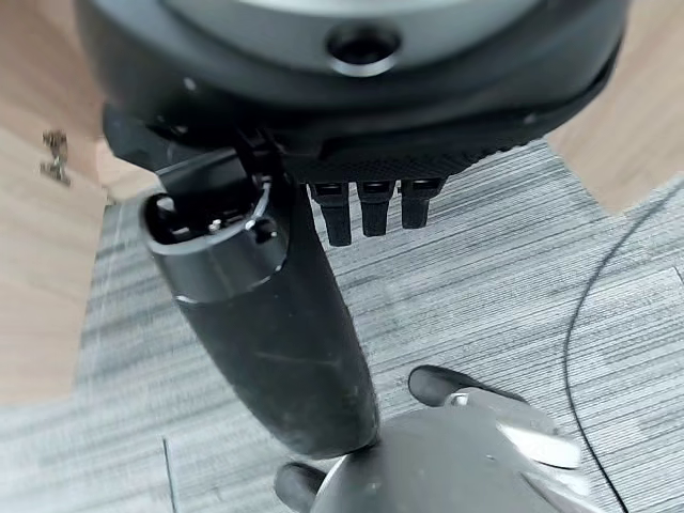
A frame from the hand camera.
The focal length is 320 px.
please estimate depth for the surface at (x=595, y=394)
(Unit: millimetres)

approx. 457 mm

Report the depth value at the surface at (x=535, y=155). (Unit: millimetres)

approx. 547 mm

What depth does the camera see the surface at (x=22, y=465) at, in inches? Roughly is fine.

approx. 23 in

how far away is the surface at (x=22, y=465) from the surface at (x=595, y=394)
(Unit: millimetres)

approx. 987 mm

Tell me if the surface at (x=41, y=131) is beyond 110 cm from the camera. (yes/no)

no

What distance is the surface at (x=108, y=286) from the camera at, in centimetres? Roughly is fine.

approx. 64 cm

